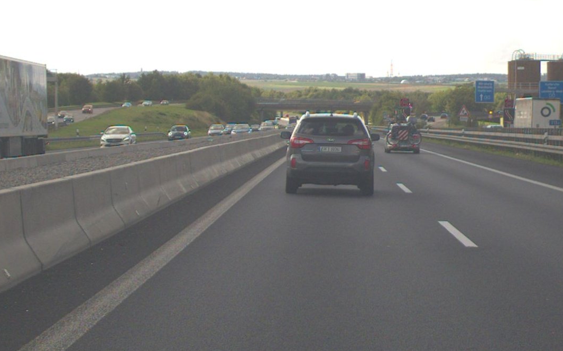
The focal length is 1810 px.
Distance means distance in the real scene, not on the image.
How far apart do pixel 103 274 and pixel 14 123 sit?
4651 cm

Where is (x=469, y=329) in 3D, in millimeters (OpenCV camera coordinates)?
(1407, 1145, 13552)

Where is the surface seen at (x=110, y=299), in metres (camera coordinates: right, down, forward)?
(-1.44, 1.03, 15.32)

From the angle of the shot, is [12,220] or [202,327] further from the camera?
[12,220]

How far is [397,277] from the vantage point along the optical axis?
17775 millimetres

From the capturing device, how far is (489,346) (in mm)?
12315

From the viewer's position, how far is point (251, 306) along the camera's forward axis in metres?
14.7

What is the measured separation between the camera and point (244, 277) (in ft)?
57.1

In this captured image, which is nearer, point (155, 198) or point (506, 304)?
point (506, 304)

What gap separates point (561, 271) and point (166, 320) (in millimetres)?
6117

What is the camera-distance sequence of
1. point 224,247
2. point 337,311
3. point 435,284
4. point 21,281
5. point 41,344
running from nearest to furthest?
point 41,344, point 337,311, point 21,281, point 435,284, point 224,247

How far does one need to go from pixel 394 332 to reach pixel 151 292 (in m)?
3.32

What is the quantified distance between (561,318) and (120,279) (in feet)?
15.5

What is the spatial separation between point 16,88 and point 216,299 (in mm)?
48816

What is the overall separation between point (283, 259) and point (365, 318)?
5.53 metres

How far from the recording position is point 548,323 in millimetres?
13589

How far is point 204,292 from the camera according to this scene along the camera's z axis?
15.9 m

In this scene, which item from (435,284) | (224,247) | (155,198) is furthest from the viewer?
(155,198)

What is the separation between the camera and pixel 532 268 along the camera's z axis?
62.3ft

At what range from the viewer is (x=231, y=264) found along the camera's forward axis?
62.0 ft

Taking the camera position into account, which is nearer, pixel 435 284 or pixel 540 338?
pixel 540 338

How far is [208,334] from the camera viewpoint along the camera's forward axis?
12.9 metres

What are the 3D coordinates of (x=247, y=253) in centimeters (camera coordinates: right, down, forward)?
(-38, 88, 2049)
